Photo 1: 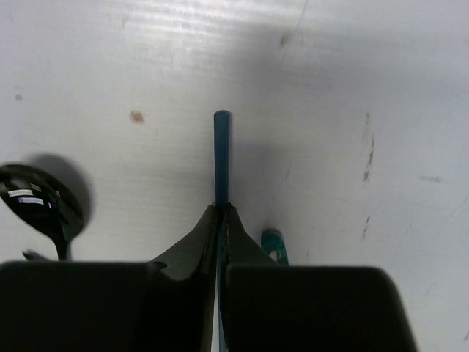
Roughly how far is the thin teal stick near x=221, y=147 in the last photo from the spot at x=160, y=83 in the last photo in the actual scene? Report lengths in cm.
3.9
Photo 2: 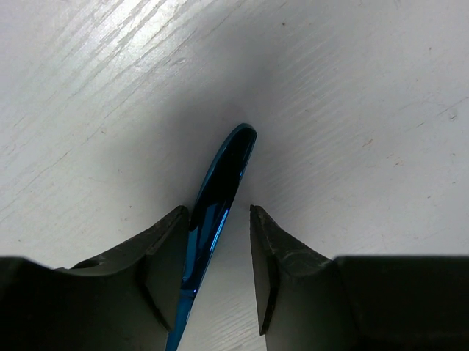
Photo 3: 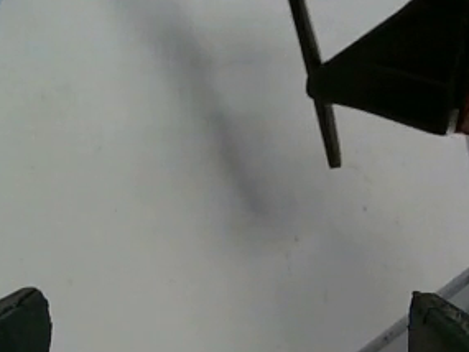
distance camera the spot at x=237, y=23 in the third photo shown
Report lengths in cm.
46.7
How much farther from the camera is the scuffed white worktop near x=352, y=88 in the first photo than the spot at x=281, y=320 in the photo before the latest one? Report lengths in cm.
6.4
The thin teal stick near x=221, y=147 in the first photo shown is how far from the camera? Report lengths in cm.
13.5
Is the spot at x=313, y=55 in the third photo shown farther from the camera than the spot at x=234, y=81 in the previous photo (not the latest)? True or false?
True
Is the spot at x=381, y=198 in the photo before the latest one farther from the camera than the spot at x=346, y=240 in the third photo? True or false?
False
